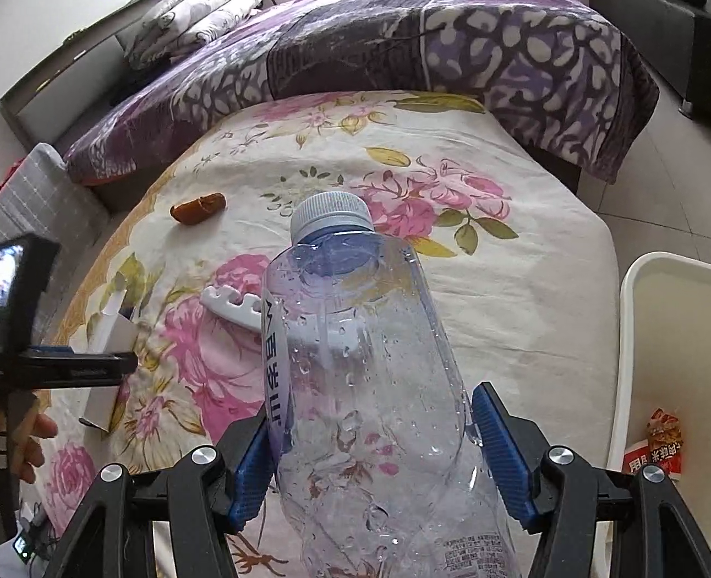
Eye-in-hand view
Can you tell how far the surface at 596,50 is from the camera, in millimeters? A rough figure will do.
The surface at 596,50 appears at a camera distance of 261 millimetres.
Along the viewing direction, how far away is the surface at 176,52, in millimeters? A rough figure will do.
The depth of the surface at 176,52 is 1181 millimetres.
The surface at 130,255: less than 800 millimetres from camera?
Yes
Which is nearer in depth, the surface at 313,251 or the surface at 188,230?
Out of the surface at 313,251 and the surface at 188,230, closest to the camera is the surface at 313,251.
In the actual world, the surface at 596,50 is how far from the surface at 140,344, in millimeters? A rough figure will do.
From the surface at 596,50 to the surface at 140,344 it is 604 millimetres.
